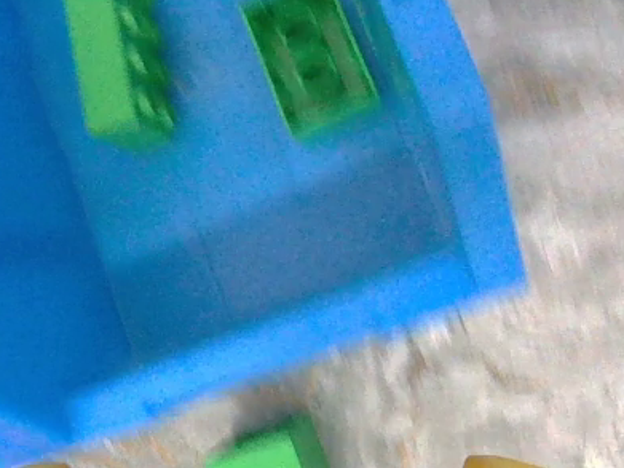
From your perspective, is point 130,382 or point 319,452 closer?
point 130,382

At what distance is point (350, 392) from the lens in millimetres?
225

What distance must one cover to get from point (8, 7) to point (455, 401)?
0.772ft

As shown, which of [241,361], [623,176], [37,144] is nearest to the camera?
[241,361]

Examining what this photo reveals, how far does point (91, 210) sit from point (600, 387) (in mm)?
196

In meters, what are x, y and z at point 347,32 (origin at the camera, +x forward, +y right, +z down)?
(0.208, 0.011, -0.066)

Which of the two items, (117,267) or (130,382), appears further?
(117,267)

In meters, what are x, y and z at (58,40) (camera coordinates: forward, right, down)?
(0.252, -0.105, -0.080)

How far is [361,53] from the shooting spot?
0.714 ft

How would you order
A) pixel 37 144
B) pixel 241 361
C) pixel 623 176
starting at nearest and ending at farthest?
1. pixel 241 361
2. pixel 623 176
3. pixel 37 144

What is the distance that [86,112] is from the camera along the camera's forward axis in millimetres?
212

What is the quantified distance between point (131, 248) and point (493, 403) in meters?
0.145

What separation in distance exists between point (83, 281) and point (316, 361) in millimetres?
91

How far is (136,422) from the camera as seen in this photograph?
0.599 ft

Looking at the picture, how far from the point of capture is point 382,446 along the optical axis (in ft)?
0.727

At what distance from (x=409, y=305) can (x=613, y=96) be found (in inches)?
4.23

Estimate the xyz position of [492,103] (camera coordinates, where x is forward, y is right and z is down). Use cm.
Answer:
(22.1, 6.2, -4.5)

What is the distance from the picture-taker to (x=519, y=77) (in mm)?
220

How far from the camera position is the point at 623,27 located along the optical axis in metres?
0.214

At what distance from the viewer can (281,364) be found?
176mm

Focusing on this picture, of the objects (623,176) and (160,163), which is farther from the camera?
(160,163)

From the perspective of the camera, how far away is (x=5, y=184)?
20.3 centimetres

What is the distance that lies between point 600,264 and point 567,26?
0.264ft
